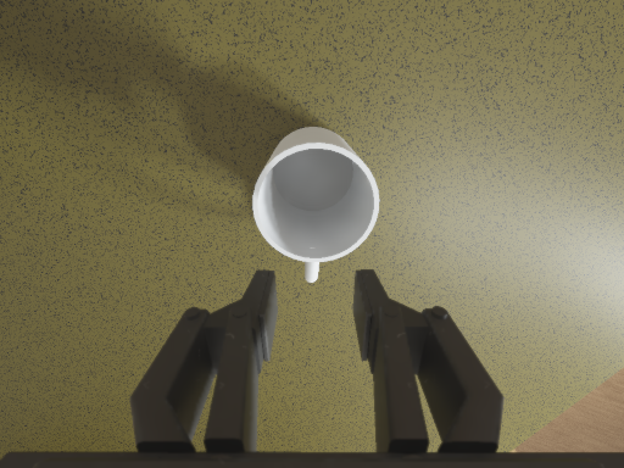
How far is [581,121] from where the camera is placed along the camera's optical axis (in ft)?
0.769

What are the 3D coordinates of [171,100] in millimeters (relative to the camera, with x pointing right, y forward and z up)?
(-110, 222, 105)

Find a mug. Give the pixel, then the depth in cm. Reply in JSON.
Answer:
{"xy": [315, 199], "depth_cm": 25.6}

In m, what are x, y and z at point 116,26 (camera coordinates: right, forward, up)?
(-0.139, 0.201, 0.147)

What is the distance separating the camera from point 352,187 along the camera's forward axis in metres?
0.241

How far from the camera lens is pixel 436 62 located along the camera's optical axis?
21.4cm

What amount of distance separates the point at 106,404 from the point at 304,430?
0.273 meters

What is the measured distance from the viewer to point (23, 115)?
22.5 cm

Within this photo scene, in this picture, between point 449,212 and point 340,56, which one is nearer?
point 340,56

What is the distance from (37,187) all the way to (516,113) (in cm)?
41.3

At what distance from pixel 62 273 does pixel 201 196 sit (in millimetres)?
175

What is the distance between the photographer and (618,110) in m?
0.231

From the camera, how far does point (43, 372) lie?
0.352 m

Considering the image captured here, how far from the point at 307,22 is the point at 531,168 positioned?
224 mm

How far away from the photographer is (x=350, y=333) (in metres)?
0.333

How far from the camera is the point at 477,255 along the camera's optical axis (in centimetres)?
28.9

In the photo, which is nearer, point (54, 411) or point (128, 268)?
point (128, 268)

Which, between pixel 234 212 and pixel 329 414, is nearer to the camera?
pixel 234 212
